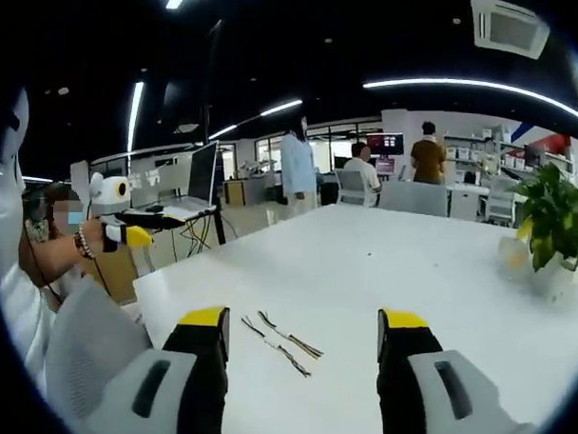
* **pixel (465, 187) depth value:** 219.7 cm.
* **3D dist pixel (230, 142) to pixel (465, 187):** 588.8 cm.
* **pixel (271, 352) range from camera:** 26.8 cm.
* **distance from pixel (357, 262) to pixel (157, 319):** 53.6 cm.
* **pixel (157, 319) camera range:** 33.1 cm.
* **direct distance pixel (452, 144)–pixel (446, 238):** 509.8 cm.
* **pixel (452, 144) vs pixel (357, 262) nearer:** Pixel (357, 262).
